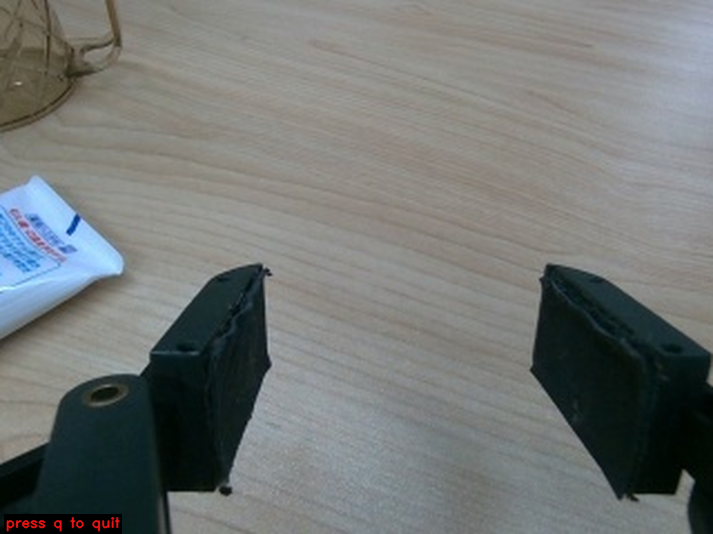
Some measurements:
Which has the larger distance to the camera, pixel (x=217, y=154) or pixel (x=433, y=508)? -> Pixel (x=217, y=154).
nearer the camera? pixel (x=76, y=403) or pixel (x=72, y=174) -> Pixel (x=76, y=403).
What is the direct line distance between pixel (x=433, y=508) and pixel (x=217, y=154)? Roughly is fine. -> About 16 cm.
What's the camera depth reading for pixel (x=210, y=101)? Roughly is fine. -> About 23 cm.
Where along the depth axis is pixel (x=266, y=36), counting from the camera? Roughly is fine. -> About 26 cm.
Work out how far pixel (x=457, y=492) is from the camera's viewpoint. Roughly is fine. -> About 13 cm.
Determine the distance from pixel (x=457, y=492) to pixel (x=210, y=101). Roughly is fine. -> About 19 cm.
